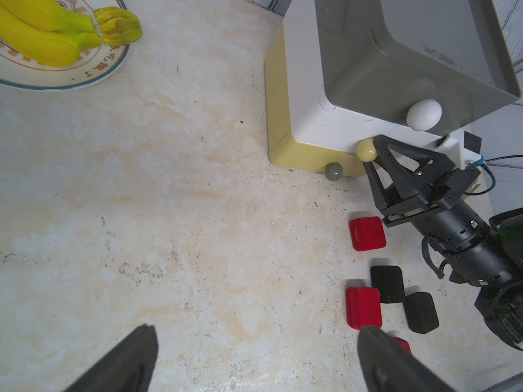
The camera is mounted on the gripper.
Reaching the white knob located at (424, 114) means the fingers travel 17.4 cm to the right, 6.7 cm up and 17.4 cm forward.
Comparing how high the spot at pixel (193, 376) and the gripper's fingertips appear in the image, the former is lower.
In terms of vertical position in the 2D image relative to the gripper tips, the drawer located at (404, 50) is further up.
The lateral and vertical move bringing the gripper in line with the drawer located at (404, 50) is 12.1 cm to the right and 11.4 cm up.
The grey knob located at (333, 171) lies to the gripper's right.
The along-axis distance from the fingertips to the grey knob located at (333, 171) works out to 27.2 cm.
